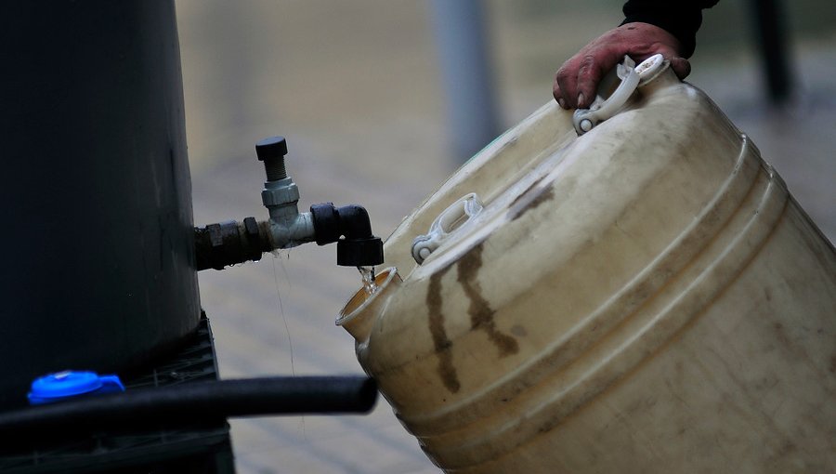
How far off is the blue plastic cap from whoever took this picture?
1.24 m
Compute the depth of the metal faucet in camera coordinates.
1.51 m
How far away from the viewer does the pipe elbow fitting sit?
1.50 m
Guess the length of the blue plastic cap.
0.06 m
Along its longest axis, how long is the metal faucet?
0.15 m
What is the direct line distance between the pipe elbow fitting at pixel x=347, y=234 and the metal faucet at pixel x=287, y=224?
0.05 m
